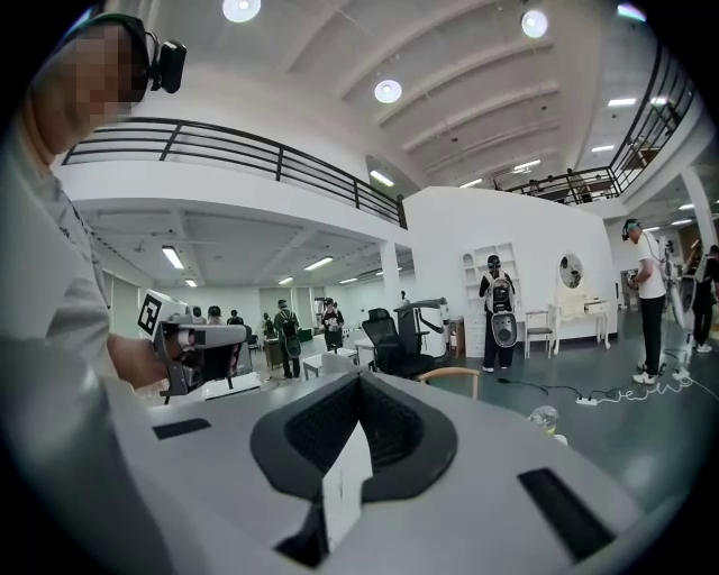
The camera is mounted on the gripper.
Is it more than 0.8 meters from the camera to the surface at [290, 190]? yes
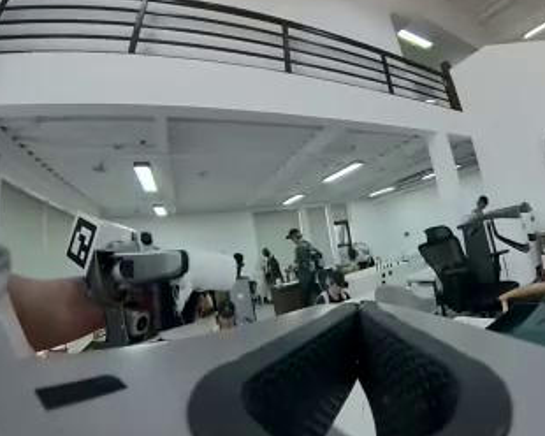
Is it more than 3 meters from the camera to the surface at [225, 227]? yes
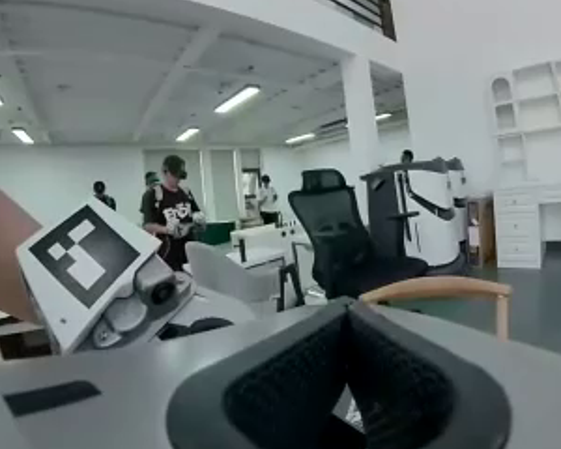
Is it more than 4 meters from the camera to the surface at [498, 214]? no
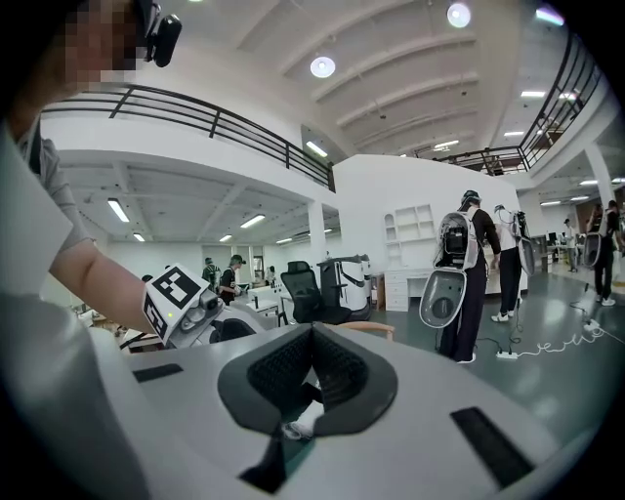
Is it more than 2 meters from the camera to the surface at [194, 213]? yes
